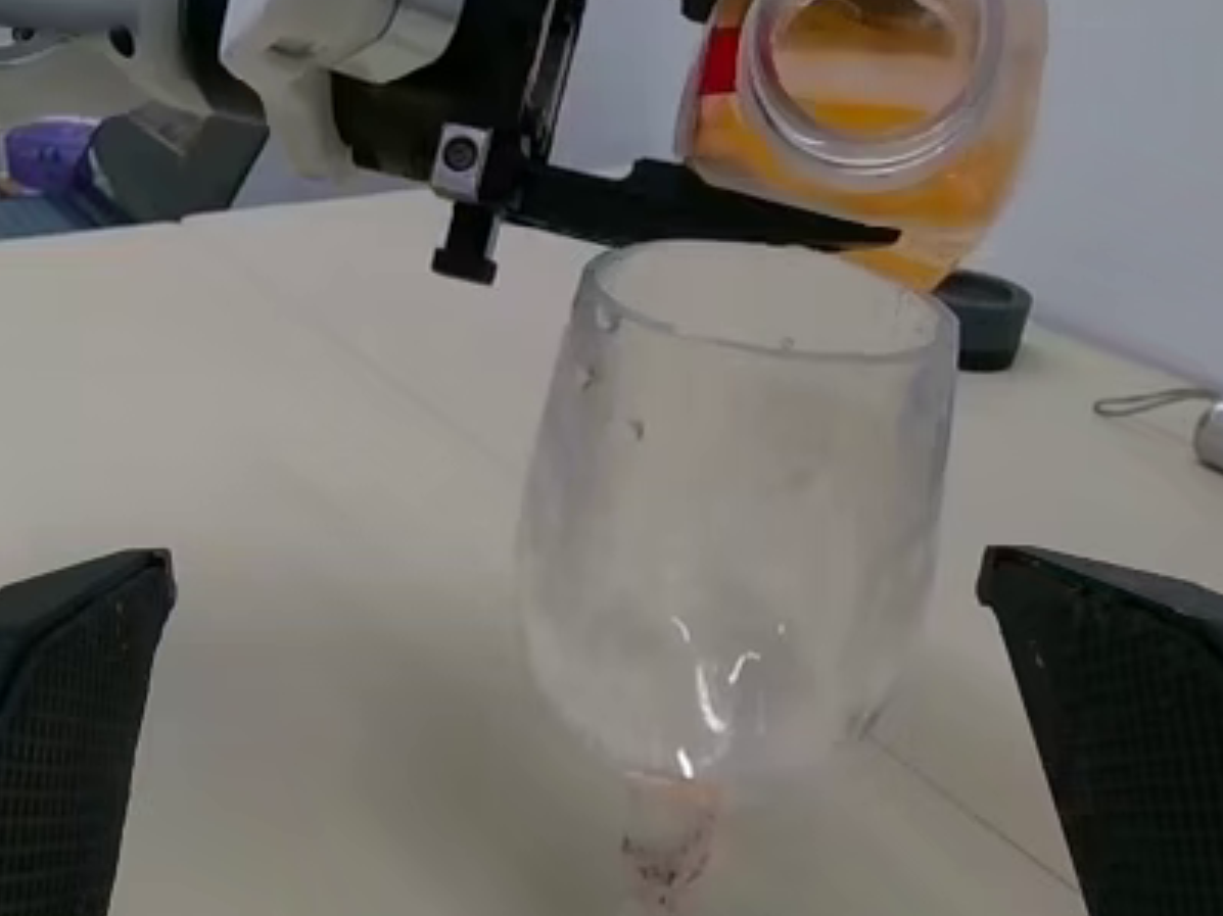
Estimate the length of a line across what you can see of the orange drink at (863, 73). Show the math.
Actual size: about 5.9 cm
Opposite edges: (717, 0), (1024, 153)
Apparent size = sqrt((1024 - 717)^2 + (153 - 0)^2) = 343 px
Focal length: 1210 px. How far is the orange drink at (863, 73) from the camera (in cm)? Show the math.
Distance from the camera = focal length * actual size / apparent size = 1210 * 5.9 / 343 = 20.8 cm
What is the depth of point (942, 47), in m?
0.198
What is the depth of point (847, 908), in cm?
30.3
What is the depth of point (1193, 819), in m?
0.075
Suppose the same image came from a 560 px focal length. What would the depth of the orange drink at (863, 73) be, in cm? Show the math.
Distance from the camera = focal length * actual size / apparent size = 560 * 5.9 / 343 = 9.6 cm
